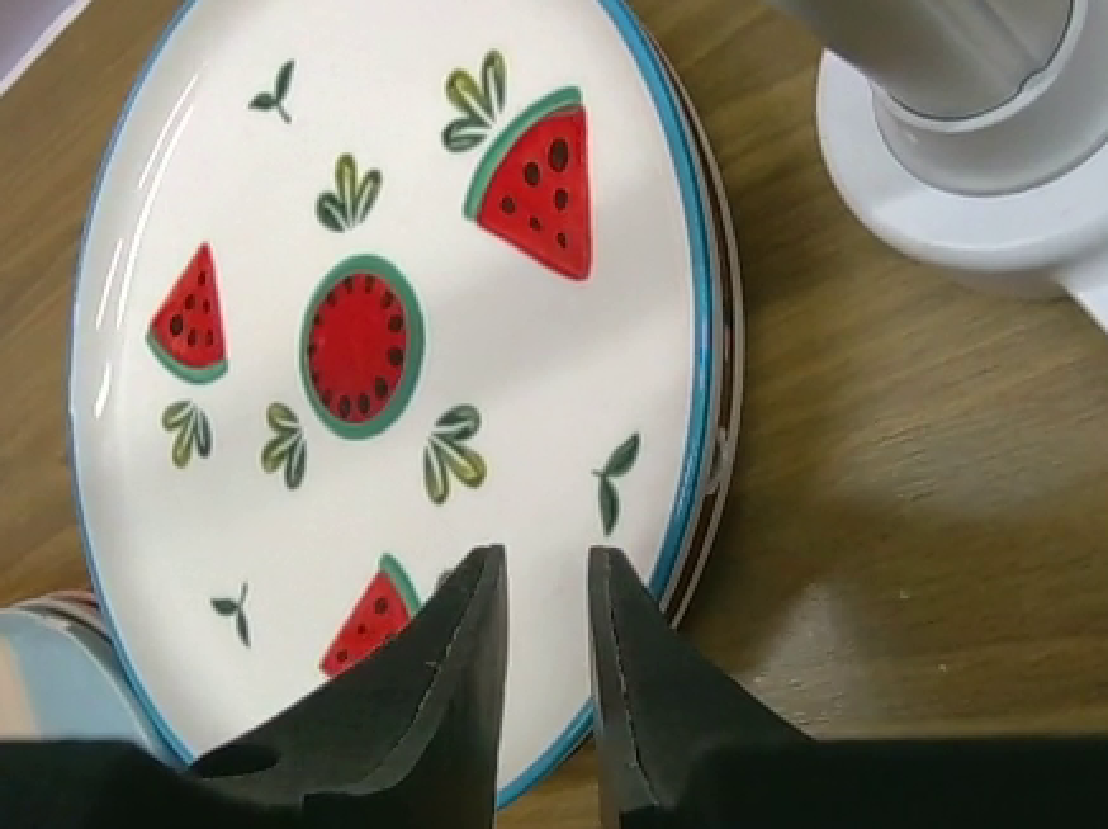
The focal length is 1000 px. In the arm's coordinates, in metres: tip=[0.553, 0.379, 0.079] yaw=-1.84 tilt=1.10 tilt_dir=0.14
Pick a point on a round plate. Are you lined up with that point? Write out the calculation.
Round plate: pixel (401, 308)
Where the gripper would land if lowered straight down: (697, 562)
Gap right in the image: about -0.067 m
Gap up in the image: about 0.055 m
Image right, in the arm's axes = (cos(yaw), sin(yaw)) = (cos(-1.84), sin(-1.84)) = (-0.266, -0.964)
Image up, in the arm's axes = (-sin(yaw), cos(yaw)) = (0.964, -0.266)
Move = gap right * image right + gap up * image up = -0.067 * (-0.266, -0.964) + 0.055 * (0.964, -0.266) = (0.071, 0.050) m
Target = tip + move = (0.553, 0.379) + (0.071, 0.050) = (0.624, 0.429) m
Distance to move = sqrt(0.071^2 + 0.050^2) = 0.087 m
Lined up (within 0.02 m)? 0.087 >= 0.02, so no
